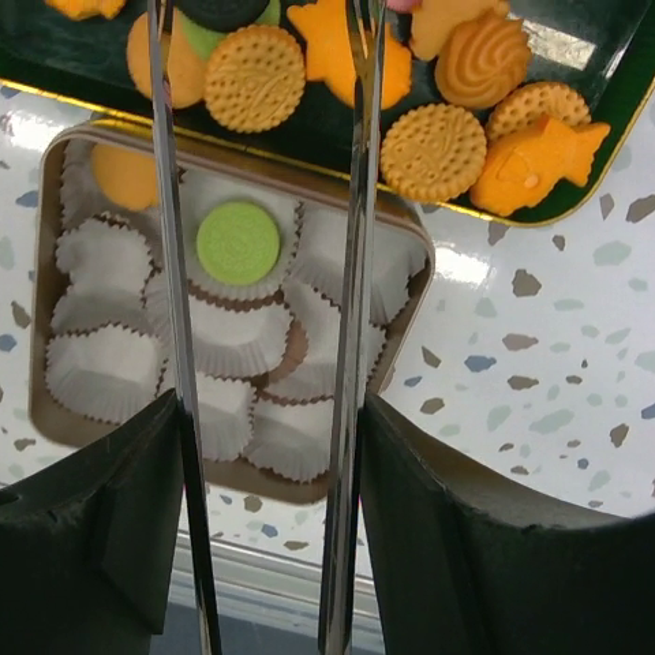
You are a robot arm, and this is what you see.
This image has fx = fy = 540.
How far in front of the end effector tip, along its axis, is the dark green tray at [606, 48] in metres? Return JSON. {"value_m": 0.174}
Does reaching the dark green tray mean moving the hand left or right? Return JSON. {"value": "right"}
